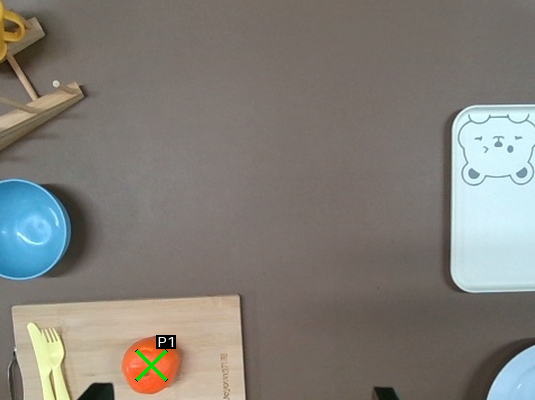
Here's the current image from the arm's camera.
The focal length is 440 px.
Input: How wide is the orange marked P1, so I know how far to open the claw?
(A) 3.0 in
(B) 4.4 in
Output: A
